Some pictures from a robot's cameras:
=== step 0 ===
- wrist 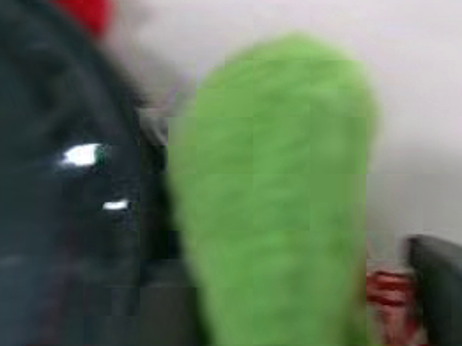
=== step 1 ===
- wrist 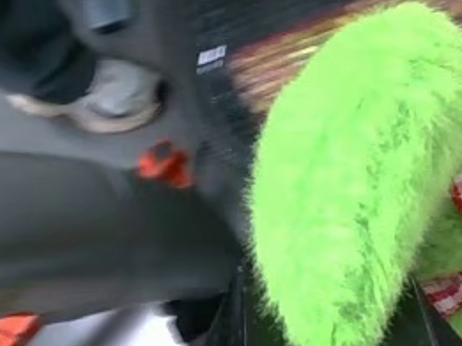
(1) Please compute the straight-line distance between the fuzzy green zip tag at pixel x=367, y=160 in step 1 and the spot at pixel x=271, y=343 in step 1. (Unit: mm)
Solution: 20
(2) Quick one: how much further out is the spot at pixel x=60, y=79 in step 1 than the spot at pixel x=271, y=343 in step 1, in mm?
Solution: 958
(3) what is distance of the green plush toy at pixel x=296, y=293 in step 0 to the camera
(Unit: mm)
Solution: 73
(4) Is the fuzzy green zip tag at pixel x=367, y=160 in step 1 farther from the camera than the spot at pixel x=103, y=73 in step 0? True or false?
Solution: false
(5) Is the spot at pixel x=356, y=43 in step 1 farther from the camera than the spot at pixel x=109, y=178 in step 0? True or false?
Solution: false
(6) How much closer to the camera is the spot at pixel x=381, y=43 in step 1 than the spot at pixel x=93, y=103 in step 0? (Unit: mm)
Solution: 57
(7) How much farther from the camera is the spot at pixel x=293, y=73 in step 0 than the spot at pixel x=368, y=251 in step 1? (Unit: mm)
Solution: 22
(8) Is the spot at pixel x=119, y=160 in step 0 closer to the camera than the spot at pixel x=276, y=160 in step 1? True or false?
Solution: false
